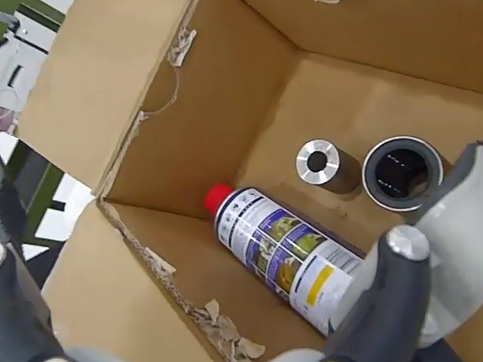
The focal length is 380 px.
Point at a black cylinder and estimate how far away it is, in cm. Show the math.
Position in the image: (400, 175)
Opposite edges: (379, 205), (423, 140)
Size in pixels = sqrt((423 - 379)^2 + (205 - 140)^2) = 78 px
Physical size ≈ 5.5 cm
Distance from the camera = focal length * physical size / size in pixels = 380 * 5.5 / 78 = 26.8 cm
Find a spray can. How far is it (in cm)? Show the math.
Position in the image: (287, 254)
Opposite edges: (260, 277), (305, 221)
Size in pixels = sqrt((305 - 260)^2 + (277 - 221)^2) = 72 px
Physical size ≈ 5.8 cm
Distance from the camera = focal length * physical size / size in pixels = 380 * 5.8 / 72 = 30.6 cm
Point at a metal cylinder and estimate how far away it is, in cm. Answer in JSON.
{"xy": [321, 167], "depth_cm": 32.5}
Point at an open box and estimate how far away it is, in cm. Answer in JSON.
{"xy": [429, 58], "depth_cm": 27.2}
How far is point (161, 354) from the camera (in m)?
0.225
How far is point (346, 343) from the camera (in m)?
0.066
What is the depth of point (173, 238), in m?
0.323
